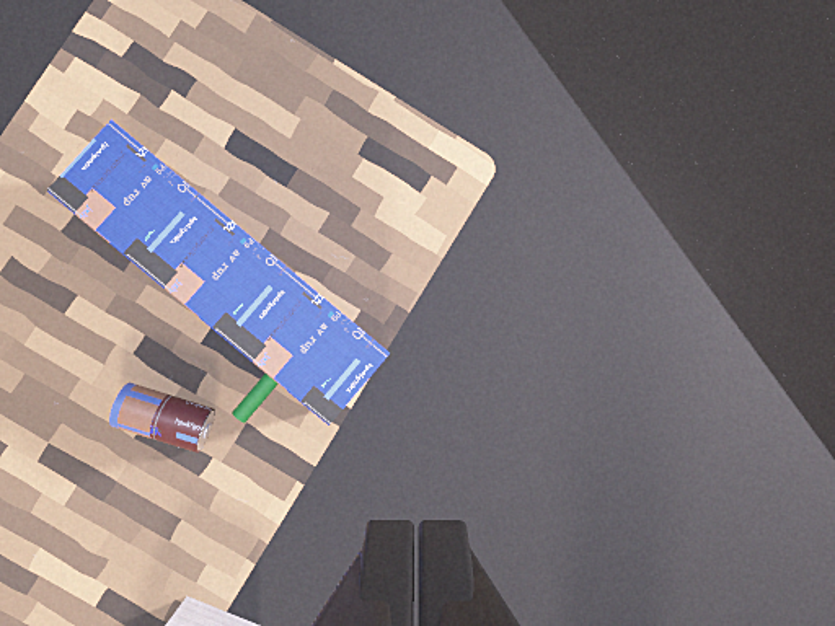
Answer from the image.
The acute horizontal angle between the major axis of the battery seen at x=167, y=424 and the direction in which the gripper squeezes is 18 deg.
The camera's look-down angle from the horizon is 85 deg.
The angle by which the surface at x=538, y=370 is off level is 0 deg.
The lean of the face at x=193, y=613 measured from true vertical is 0 deg.
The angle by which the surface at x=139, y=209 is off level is 0 deg.
